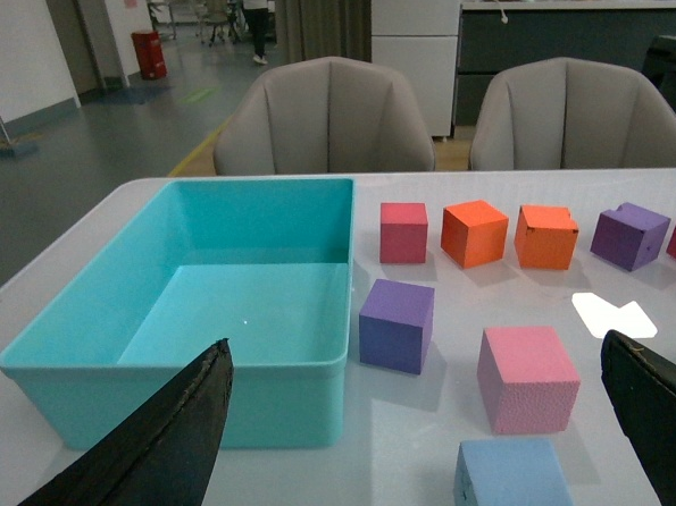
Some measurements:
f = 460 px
How far should you strafe to line up with the blue block at pixel (511, 471)? I need it in cm. Count right as positive.
Answer:
8.1
Say how far the tool tip is from the purple cube at pixel (398, 312). I need it in cm.
Answer:
30.2
Tell me the along-axis distance from the gripper's tips to the blue block at pixel (511, 471). I need it in cm.
Answer:
8.9
